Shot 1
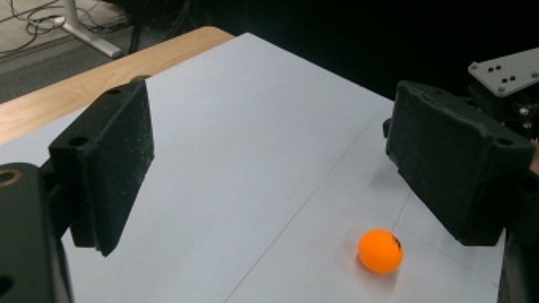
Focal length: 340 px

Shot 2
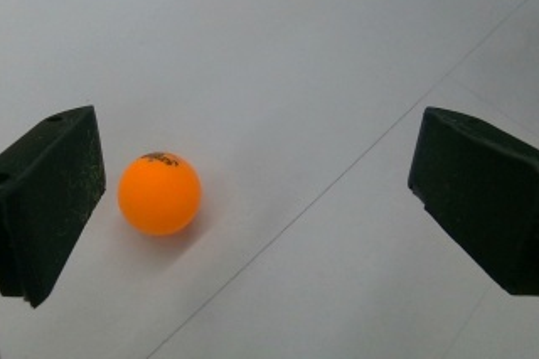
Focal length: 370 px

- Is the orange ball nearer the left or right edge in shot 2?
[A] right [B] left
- [B] left
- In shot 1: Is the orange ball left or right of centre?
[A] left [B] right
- [B] right
